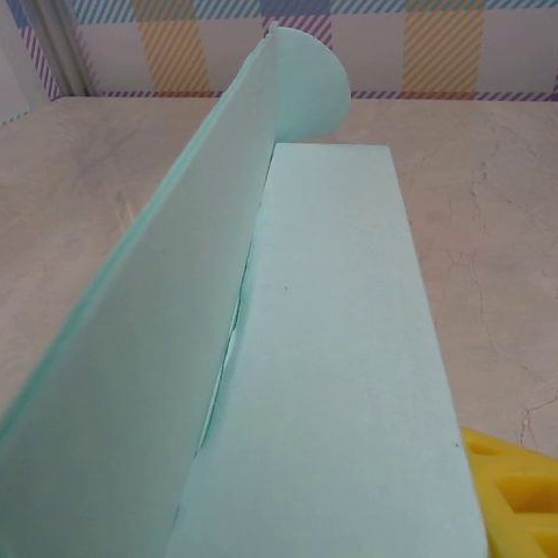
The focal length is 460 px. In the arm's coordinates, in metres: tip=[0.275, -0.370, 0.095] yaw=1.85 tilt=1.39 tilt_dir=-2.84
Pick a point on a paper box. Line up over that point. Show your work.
Paper box: at (330, 349)
Going straight down, the gripper lands at: (327, 453)
Error right in the picture ≈ 0.002 m
Error up in the picture ≈ 0.001 m
Picture right, in the arm's axes = (cos(yaw), sin(yaw)) = (cos(1.85), sin(1.85)) = (-0.276, 0.961)
Picture up, in the arm's axes = (-sin(yaw), cos(yaw)) = (-0.961, -0.276)
Move = error right × picture right + error up × picture up = 0.002 × (-0.276, 0.961) + 0.001 × (-0.961, -0.276) = (-0.002, 0.002) m
New position = tip + move = (0.275, -0.370) + (-0.002, 0.002) = (0.273, -0.368) m
Length of the move = √((-0.002)² + 0.002²) = 0.003 m
Lined up to begin with (within 0.02 m)? 0.003 < 0.02, so yes
